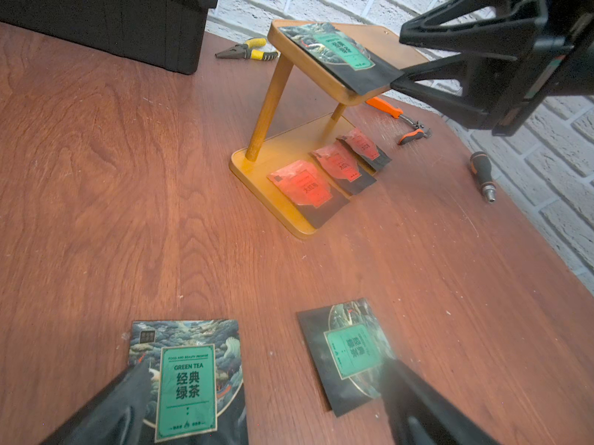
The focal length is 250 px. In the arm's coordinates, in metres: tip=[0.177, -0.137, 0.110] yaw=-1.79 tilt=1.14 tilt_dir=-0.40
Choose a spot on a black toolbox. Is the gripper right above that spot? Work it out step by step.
Black toolbox: at (152, 31)
Where the gripper would land: (214, 395)
Error right in the image ≈ -0.135 m
Error up in the image ≈ 0.380 m
Image right, in the arm's axes = (cos(yaw), sin(yaw)) = (cos(-1.79), sin(-1.79)) = (-0.217, -0.976)
Image up, in the arm's axes = (-sin(yaw), cos(yaw)) = (0.976, -0.217)
Move = error right * image right + error up * image up = -0.135 * (-0.217, -0.976) + 0.380 * (0.976, -0.217) = (0.400, 0.049) m
New position = tip + move = (0.177, -0.137) + (0.400, 0.049) = (0.577, -0.088) m
Length of the move = sqrt(0.400^2 + 0.049^2) = 0.403 m
Lined up (within 0.02 m)? 0.403 >= 0.02, so no
